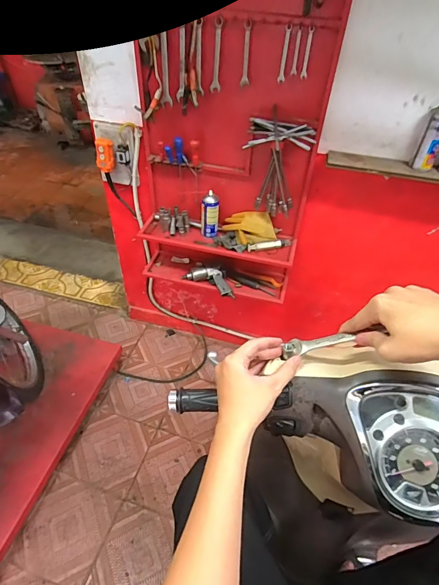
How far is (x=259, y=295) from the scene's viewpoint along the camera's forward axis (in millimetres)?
1441

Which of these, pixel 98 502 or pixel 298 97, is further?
pixel 98 502

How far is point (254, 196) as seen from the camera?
1296mm

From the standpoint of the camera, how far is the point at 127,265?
1691mm

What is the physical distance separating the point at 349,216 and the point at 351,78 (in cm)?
48.7

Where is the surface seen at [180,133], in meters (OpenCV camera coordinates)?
(-0.127, -0.523, 1.192)

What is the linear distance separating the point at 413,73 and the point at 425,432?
941 millimetres

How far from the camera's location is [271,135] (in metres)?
1.072

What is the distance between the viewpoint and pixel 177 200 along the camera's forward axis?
1393 millimetres

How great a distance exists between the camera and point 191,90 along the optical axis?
1081 millimetres

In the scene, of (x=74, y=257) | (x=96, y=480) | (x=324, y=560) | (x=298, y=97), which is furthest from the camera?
(x=74, y=257)

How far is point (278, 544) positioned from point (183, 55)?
4.464 ft

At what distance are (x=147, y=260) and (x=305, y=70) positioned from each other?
96.1cm

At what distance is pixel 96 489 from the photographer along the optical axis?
1.405m

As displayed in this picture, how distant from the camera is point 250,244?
1.345 meters

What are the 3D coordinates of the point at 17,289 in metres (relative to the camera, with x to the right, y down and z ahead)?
(-1.145, -0.018, 2.063)

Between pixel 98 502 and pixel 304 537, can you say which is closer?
pixel 304 537

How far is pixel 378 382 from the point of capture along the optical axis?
456 millimetres

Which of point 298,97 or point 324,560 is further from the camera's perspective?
point 298,97

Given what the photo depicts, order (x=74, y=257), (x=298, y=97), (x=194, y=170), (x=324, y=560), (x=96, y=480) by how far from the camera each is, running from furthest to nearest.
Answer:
(x=74, y=257), (x=96, y=480), (x=194, y=170), (x=298, y=97), (x=324, y=560)

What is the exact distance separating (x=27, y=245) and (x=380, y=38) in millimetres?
2138

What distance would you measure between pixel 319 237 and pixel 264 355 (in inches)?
41.99

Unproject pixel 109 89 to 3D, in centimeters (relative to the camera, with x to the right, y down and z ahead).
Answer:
(-35.6, -66.3, 118.3)
